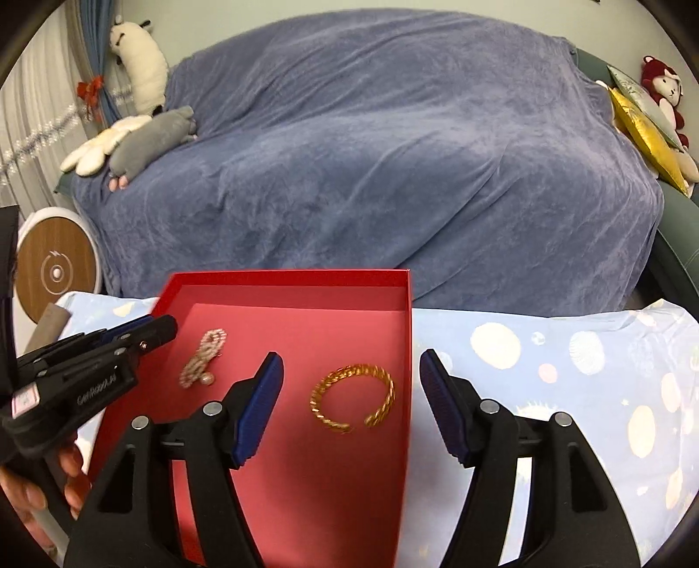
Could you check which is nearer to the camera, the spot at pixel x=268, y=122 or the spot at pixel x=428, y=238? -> The spot at pixel x=428, y=238.
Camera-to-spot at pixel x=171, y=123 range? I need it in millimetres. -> 783 millimeters.
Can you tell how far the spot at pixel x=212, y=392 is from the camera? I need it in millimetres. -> 198 millimeters.
